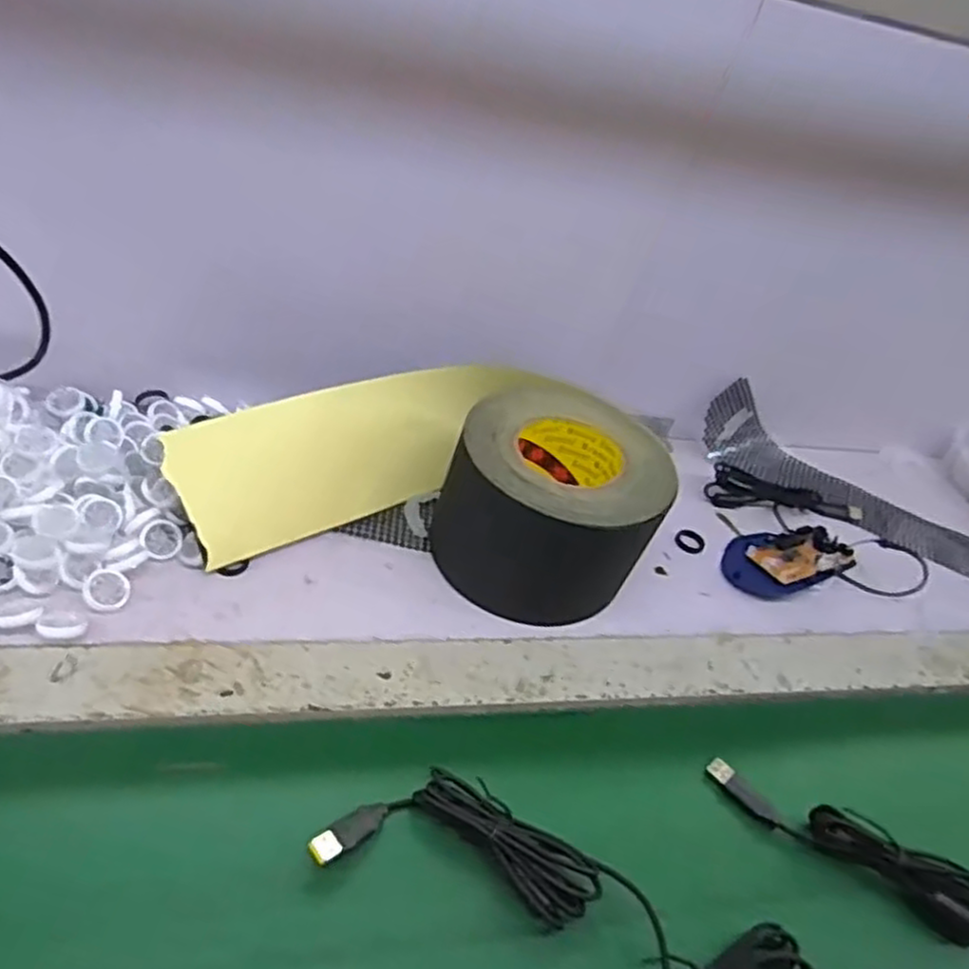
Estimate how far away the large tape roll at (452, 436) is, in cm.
54.1
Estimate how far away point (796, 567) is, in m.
0.606
